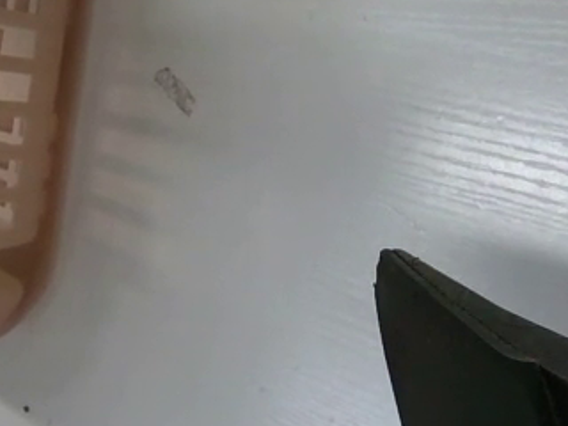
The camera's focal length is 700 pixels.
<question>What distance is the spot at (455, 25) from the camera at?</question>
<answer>About 24.9 centimeters.</answer>
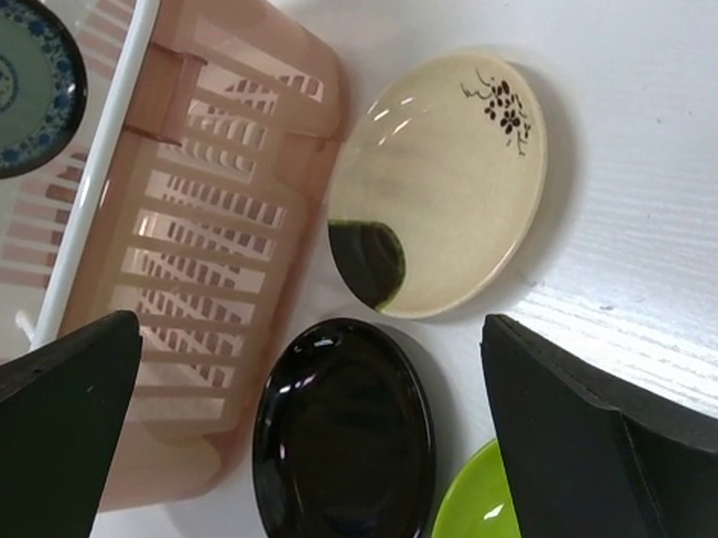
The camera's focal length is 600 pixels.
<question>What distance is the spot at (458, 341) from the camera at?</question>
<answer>About 31.2 centimeters.</answer>
